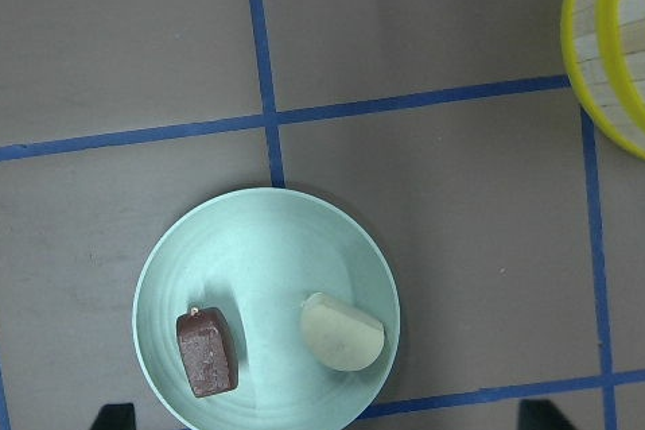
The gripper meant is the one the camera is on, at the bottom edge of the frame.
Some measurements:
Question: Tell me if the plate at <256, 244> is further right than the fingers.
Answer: no

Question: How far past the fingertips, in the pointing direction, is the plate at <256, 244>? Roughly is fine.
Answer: 32 centimetres along the approach axis.

